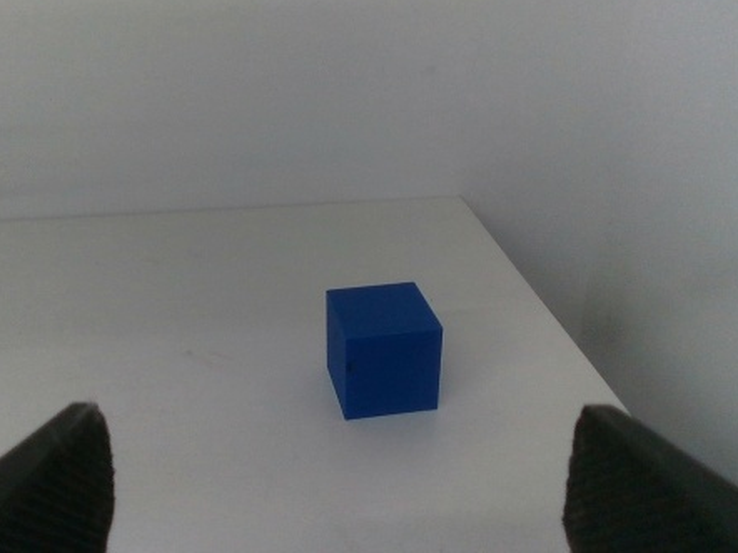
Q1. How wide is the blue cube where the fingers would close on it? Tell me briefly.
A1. Roughly 6.2 cm.

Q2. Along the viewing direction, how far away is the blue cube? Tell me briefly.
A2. The depth is 38.0 cm.

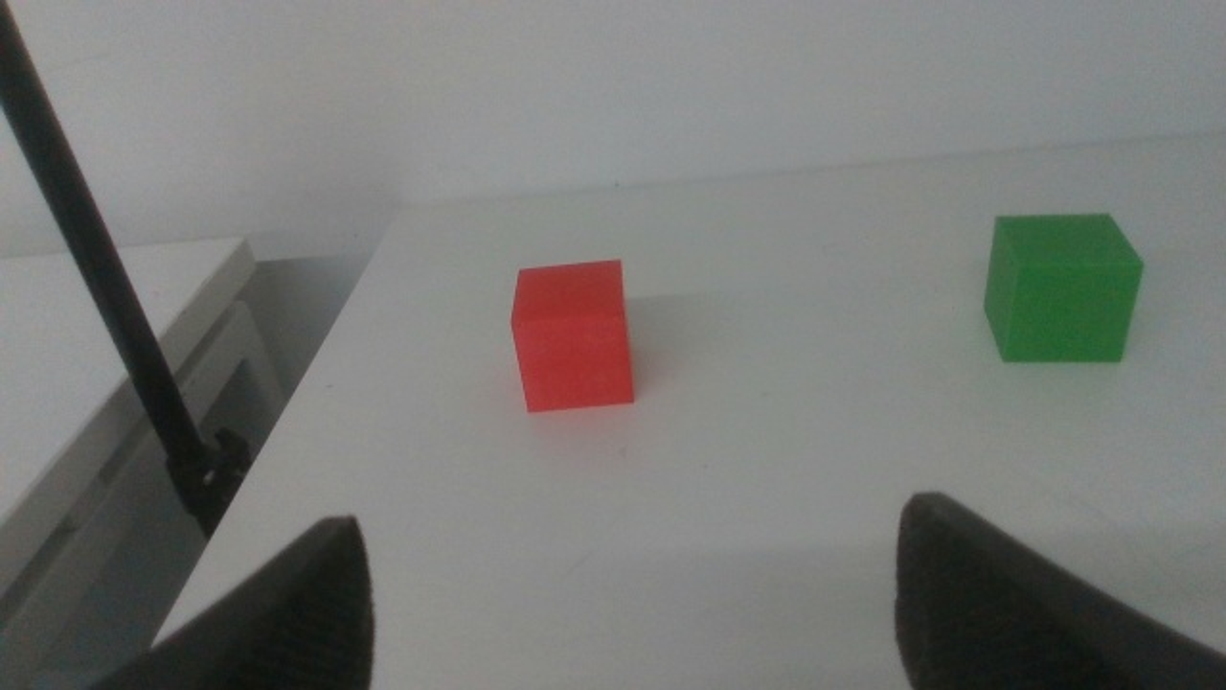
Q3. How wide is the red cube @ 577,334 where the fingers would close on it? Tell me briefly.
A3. Roughly 5.3 cm.

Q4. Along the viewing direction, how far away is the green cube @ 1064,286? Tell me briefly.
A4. The depth is 38.5 cm.

